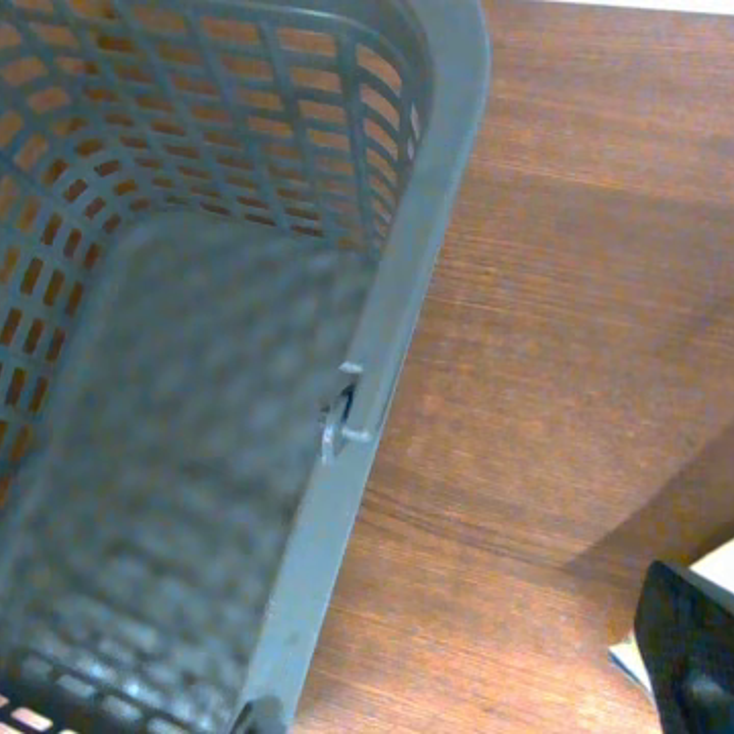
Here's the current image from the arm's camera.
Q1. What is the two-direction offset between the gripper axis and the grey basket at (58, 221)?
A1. Left by 179mm, down by 38mm.

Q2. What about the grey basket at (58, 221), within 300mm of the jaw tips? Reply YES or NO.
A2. NO.

